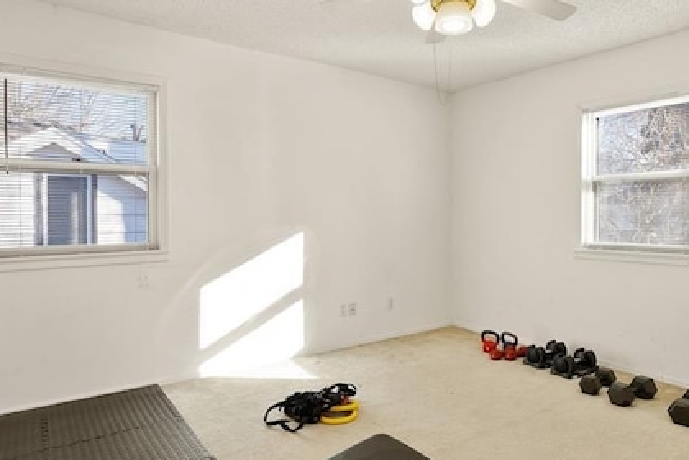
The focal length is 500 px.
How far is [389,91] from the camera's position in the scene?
15.9ft

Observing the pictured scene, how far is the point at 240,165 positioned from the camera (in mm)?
4055

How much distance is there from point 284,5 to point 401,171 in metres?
2.15

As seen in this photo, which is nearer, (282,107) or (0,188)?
(0,188)

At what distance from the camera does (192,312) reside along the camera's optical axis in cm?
389

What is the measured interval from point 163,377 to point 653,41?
431cm

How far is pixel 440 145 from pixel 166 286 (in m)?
2.99

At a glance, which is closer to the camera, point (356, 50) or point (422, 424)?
point (422, 424)

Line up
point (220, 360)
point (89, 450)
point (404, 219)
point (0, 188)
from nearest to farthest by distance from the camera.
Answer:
point (89, 450)
point (0, 188)
point (220, 360)
point (404, 219)

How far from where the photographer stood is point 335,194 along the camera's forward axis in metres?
4.54

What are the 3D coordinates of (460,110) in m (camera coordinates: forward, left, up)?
(5.13, -1.23, 1.25)

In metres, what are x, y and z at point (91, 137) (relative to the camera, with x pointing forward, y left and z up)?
(3.59, 1.68, 0.63)

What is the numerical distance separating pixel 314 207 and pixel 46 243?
1919 millimetres

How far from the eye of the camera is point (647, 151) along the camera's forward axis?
11.8 feet

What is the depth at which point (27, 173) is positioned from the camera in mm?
3398

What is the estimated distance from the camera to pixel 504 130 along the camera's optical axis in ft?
15.2

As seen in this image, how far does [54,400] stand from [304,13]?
292 cm

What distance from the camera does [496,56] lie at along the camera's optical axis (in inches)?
157

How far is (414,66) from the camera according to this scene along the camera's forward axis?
4414 millimetres

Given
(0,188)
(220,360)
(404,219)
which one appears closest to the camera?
(0,188)

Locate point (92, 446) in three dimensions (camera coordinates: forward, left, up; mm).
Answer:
(2849, 1304, -1132)

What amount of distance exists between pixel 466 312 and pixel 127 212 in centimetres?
326

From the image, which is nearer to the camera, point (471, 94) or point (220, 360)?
point (220, 360)
